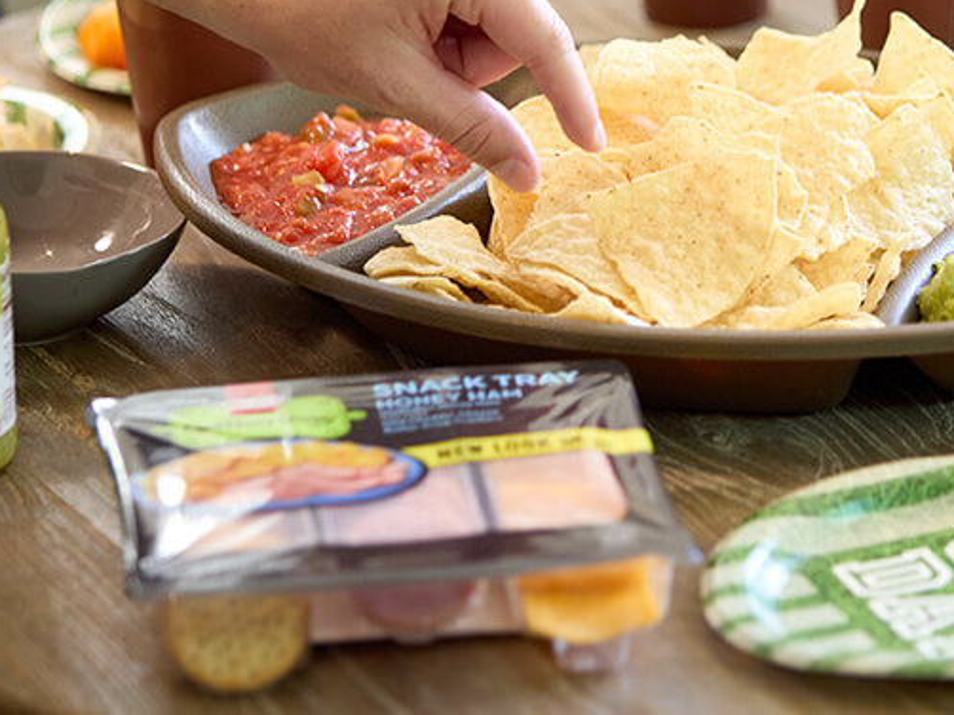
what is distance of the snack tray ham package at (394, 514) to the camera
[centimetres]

approximately 98.0cm

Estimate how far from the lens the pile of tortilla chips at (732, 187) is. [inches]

approximately 45.9in

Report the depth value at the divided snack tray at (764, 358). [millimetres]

approximately 1101mm

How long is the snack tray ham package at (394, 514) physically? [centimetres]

approximately 16.5cm

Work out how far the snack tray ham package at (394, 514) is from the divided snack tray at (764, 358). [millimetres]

approximately 170mm

